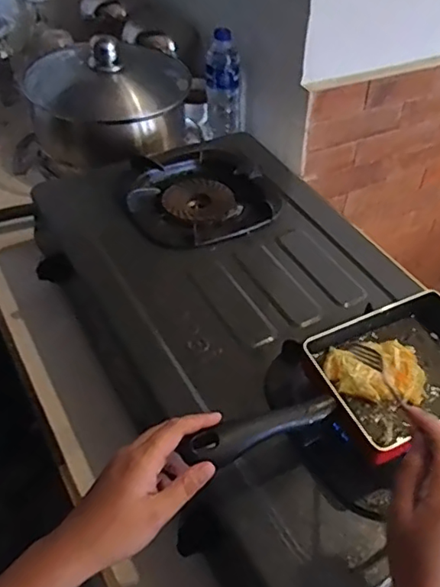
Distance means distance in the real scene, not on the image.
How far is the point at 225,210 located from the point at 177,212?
78mm

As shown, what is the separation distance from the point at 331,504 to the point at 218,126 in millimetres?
850

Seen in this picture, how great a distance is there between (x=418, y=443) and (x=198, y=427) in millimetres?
173

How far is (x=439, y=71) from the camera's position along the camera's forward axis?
3.551ft

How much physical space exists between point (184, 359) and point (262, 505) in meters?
0.189

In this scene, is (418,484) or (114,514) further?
(114,514)

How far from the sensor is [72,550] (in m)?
0.389

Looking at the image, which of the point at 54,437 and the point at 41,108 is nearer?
the point at 54,437

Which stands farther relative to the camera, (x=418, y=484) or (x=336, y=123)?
(x=336, y=123)

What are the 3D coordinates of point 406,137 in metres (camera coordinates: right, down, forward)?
(0.414, -0.347, 1.160)

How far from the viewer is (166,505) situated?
1.333 ft

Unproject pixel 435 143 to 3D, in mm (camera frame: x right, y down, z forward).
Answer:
(503, -351, 1213)

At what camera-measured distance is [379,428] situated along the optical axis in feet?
1.655

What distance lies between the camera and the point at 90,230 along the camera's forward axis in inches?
29.85

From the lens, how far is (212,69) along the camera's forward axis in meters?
1.055

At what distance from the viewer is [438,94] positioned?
1119 millimetres

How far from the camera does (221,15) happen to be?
127.1 cm

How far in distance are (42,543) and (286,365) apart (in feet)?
0.970

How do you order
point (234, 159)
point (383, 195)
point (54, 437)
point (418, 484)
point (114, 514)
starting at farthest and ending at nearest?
point (383, 195) > point (234, 159) > point (54, 437) > point (114, 514) > point (418, 484)

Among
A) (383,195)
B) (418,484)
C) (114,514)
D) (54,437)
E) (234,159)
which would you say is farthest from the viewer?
(383,195)

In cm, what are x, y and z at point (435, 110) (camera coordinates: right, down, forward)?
(47.4, -40.3, 114.5)

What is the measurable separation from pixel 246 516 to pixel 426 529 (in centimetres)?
19.9

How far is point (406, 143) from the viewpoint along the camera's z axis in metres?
1.176
